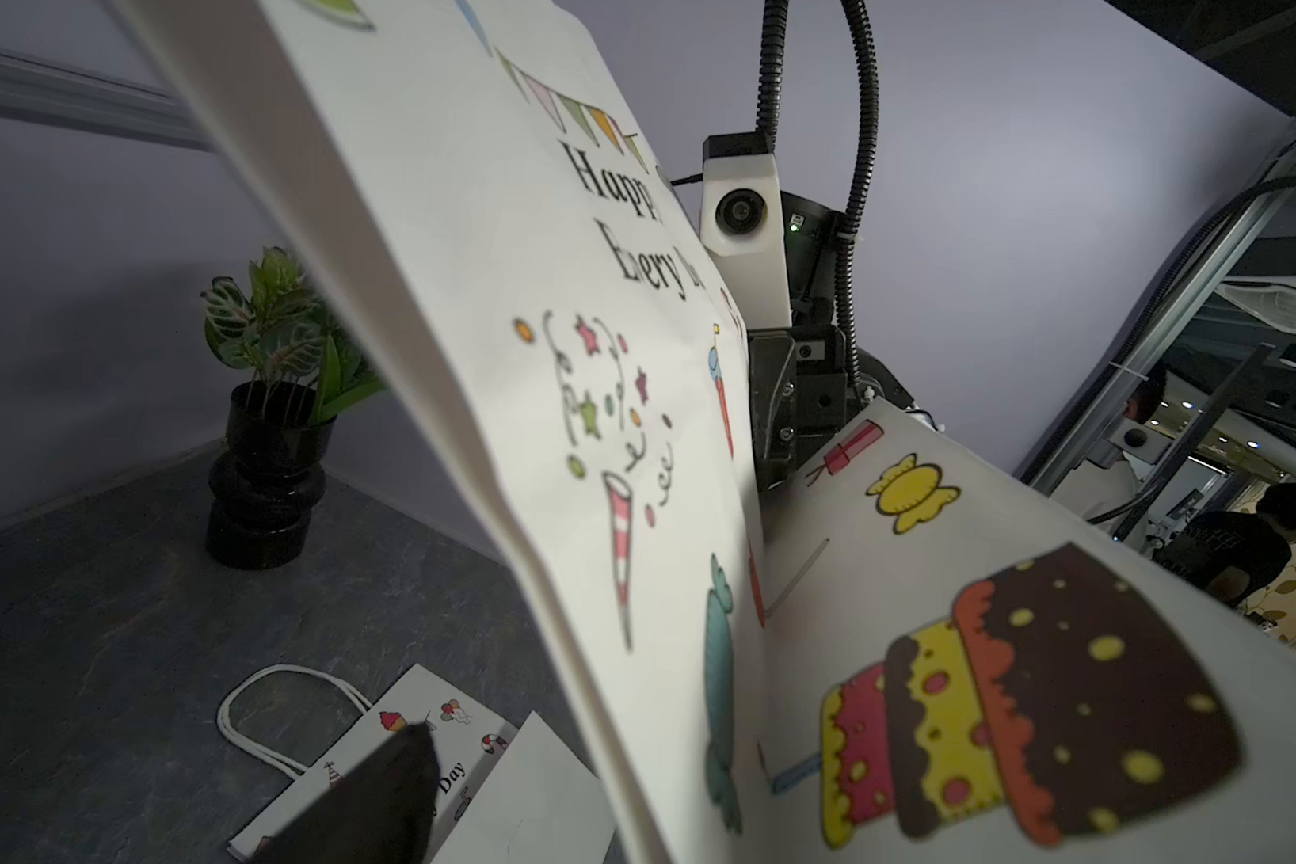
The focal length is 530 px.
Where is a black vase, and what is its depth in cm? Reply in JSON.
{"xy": [266, 481], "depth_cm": 56.3}
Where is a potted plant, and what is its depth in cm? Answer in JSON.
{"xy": [277, 335], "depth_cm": 53.4}
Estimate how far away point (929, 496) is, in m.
0.125
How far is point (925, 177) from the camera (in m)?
0.647
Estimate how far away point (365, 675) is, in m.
0.555
